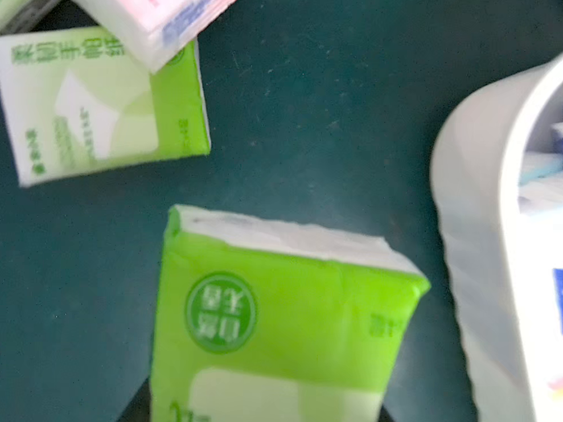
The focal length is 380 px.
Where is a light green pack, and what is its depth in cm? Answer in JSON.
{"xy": [286, 303], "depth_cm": 6.3}
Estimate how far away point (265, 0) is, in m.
0.174
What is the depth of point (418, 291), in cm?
6.6
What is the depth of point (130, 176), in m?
0.173
